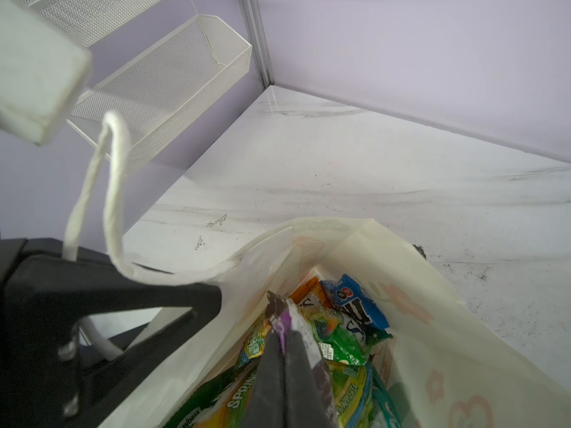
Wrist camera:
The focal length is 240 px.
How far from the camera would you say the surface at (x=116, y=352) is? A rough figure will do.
about 4 inches
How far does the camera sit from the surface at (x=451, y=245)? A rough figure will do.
about 15 inches
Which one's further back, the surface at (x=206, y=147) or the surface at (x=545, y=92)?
the surface at (x=206, y=147)
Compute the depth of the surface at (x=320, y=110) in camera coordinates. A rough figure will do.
about 24 inches
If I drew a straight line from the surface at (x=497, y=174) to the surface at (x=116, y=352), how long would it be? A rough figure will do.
about 23 inches
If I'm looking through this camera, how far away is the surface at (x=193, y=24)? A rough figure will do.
about 19 inches
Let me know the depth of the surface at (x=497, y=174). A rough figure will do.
about 17 inches
